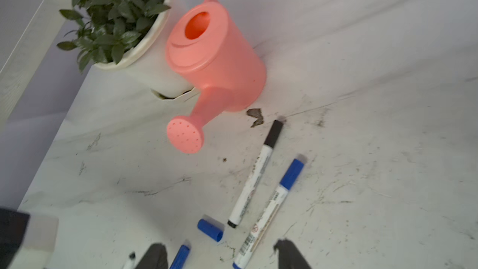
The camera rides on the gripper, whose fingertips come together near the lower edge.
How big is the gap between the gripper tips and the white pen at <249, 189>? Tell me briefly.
Looks like 9.0 inches.

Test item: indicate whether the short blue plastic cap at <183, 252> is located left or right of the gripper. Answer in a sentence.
That's left.

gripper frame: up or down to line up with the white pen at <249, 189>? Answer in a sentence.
It's down in the gripper's frame.

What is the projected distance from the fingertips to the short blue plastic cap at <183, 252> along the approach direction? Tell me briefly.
Approx. 6.2 inches.

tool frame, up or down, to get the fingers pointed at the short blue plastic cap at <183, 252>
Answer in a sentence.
It's down in the gripper's frame.

